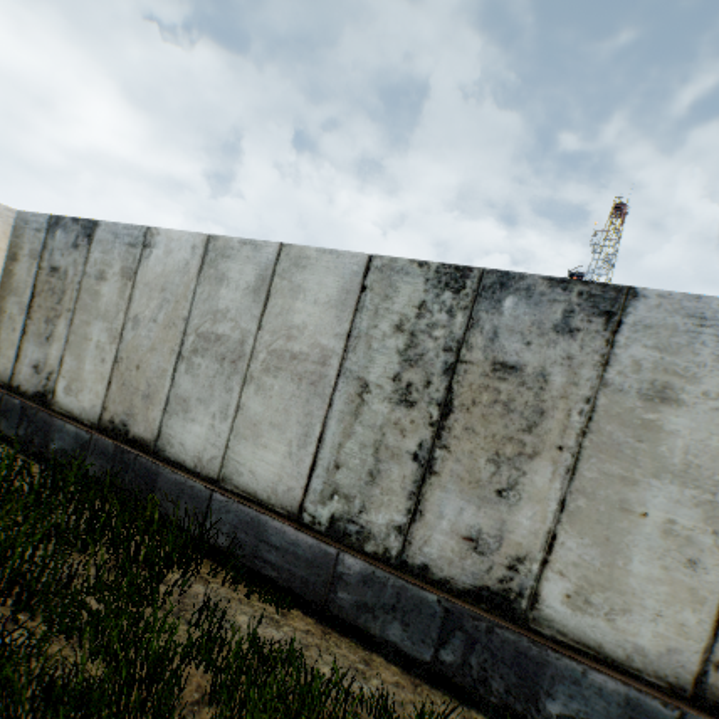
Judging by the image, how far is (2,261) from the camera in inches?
366

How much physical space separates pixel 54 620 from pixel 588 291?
4.90 meters

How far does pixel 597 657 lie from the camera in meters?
4.06

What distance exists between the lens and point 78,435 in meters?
7.56

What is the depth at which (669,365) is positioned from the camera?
4.28 metres

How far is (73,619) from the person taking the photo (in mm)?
3669

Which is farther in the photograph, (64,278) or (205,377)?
(64,278)

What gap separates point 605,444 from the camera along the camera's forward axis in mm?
4362

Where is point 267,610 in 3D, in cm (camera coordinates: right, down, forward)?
(-93, 256, 518)

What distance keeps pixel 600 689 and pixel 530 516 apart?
4.57 ft

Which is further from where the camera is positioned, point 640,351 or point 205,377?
point 205,377

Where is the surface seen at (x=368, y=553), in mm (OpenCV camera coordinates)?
(89, 1930, 5137)

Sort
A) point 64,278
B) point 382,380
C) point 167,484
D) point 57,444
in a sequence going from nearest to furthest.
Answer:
point 382,380, point 167,484, point 57,444, point 64,278

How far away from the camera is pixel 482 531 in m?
4.67

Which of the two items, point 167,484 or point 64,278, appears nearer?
point 167,484

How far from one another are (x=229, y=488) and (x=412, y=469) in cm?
232

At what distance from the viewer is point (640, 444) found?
4246 mm

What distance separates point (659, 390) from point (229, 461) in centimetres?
442

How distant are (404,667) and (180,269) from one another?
546 cm

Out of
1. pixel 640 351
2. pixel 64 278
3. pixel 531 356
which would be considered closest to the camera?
pixel 640 351

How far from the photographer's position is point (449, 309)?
206 inches

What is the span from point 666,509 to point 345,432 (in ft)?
9.53

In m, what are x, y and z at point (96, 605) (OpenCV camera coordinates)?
(-2.27, 2.13, 4.36)
